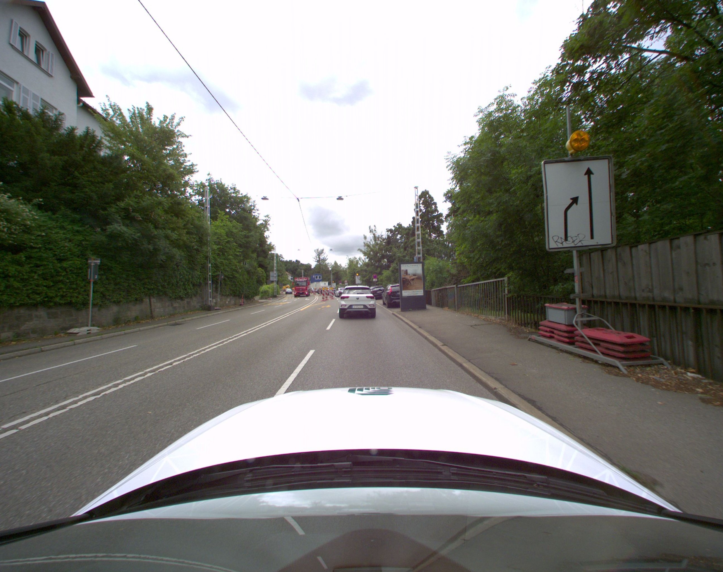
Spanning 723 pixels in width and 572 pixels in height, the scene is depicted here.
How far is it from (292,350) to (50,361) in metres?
6.22

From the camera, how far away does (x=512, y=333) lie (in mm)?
6953

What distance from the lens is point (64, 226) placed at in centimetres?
1056

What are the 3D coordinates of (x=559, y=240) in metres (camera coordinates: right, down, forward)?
(3.53, -0.79, 4.94)

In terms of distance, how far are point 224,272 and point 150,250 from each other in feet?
34.9

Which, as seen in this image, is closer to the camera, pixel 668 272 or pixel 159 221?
pixel 668 272

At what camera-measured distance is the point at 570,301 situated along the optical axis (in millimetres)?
6079

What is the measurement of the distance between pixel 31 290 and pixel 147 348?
583 cm

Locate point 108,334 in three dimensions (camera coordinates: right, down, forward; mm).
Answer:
(-10130, 1942, 10598)

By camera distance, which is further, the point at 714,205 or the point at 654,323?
the point at 714,205

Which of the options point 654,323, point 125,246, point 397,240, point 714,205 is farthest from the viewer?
point 397,240

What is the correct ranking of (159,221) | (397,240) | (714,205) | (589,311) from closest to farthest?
(589,311) < (714,205) < (159,221) < (397,240)

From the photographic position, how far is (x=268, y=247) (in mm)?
64547

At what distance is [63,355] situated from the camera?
294 inches

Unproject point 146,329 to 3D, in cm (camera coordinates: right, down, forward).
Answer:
(-1010, 203, 1241)

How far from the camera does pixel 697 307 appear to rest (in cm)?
362

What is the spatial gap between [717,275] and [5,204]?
16.1 m

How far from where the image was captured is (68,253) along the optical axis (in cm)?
1054

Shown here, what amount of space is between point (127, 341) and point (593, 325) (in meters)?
13.3

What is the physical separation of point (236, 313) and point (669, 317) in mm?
19722

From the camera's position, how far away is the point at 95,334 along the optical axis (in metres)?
10.6

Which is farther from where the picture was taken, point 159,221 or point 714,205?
point 159,221

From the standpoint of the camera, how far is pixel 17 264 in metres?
9.00
